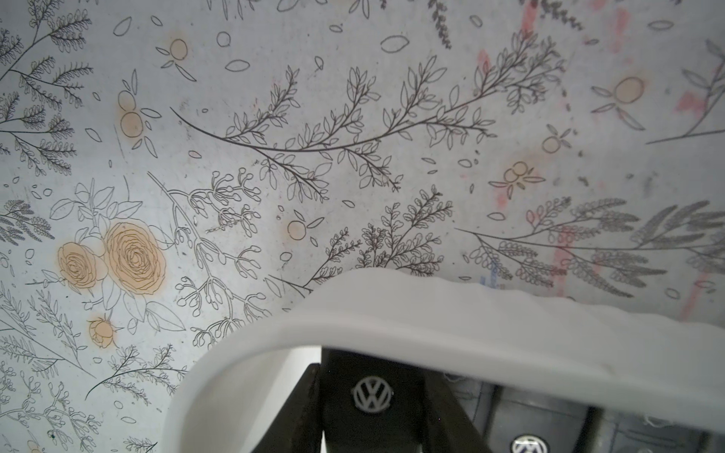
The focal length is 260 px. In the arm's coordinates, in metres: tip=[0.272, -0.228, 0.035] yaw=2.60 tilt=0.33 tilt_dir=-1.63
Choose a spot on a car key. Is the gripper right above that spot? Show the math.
Car key: pixel (372, 420)
Going straight down, the gripper lands at: (367, 372)
Gap right in the image ≈ 0.005 m
Gap up in the image ≈ 0.002 m
Image right, in the arm's axes = (cos(yaw), sin(yaw)) = (cos(2.60), sin(2.60)) = (-0.857, 0.516)
Image up, in the arm's axes = (-sin(yaw), cos(yaw)) = (-0.516, -0.857)
Move = gap right * image right + gap up * image up = 0.005 * (-0.857, 0.516) + 0.002 * (-0.516, -0.857) = (-0.005, 0.001) m
Goal = tip + move = (0.272, -0.228) + (-0.005, 0.001) = (0.267, -0.227) m
Distance to move = sqrt((-0.005)^2 + 0.001^2) = 0.005 m
Lined up (within 0.02 m)? 0.005 < 0.02, so yes
